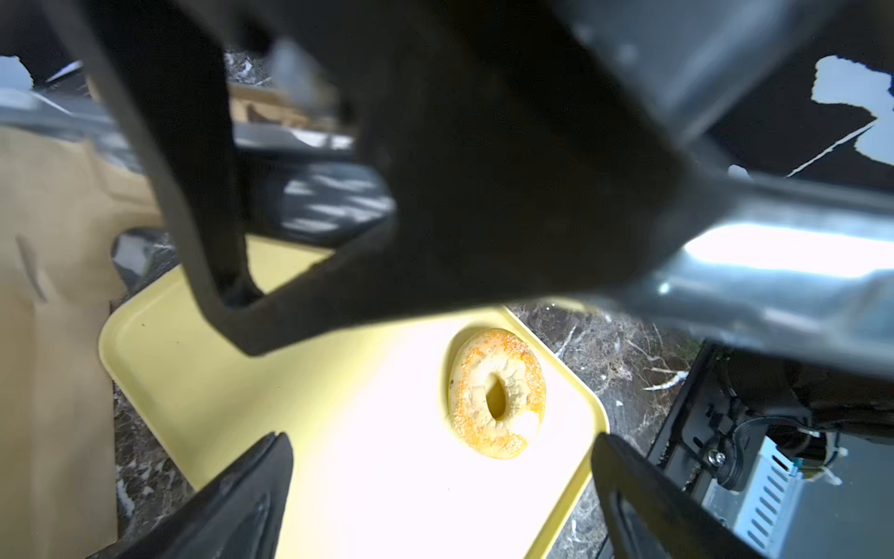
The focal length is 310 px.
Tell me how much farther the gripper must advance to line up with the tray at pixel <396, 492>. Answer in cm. 9.2 centimeters
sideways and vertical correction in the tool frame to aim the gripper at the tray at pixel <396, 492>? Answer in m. 0.037 meters to the left; 0.181 meters down
